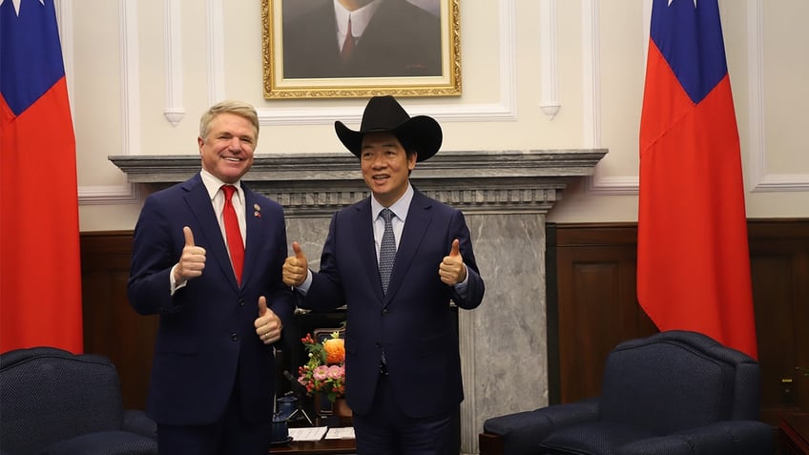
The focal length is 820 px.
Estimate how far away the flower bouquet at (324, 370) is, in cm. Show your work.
Edges: (333, 332), (332, 402)
Real span ≈ 30.3 cm
Span in the image = sqrt((333 - 332)^2 + (402 - 332)^2) = 70 px
Depth = focal length * real span / span in the image = 820 * 30.3 / 70 = 354.9 cm
